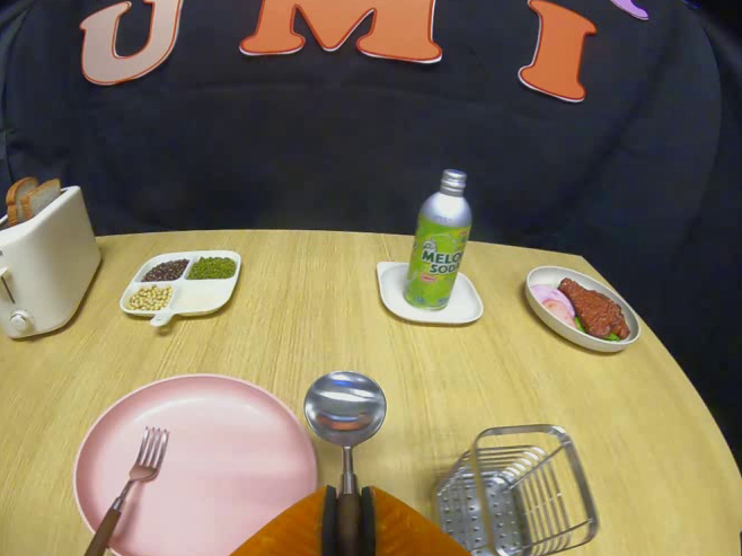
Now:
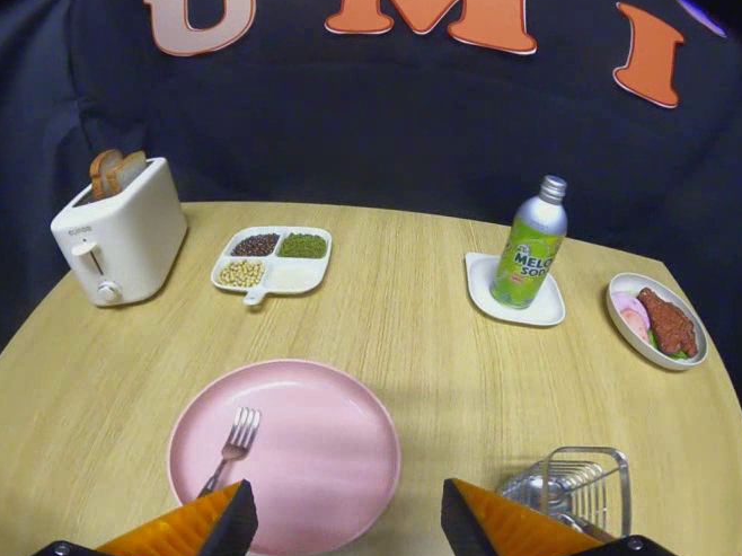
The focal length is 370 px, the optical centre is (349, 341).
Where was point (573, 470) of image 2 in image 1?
[512, 459]
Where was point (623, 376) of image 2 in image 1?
[553, 364]
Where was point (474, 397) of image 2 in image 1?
[395, 399]
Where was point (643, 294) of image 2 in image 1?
[563, 285]
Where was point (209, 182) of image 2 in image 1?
[125, 215]
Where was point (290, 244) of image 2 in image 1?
[199, 267]
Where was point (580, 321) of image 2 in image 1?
[500, 316]
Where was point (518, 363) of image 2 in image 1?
[438, 362]
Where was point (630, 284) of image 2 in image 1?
[549, 277]
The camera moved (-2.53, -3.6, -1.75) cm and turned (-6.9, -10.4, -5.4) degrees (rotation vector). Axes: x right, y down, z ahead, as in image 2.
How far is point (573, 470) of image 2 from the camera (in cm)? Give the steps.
In image 1: (512, 459)
Lens distortion: too large to triangulate
Depth ~ 27.8 cm
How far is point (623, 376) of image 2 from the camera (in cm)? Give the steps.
In image 1: (553, 364)
Lens distortion: too large to triangulate
Depth ~ 36.5 cm
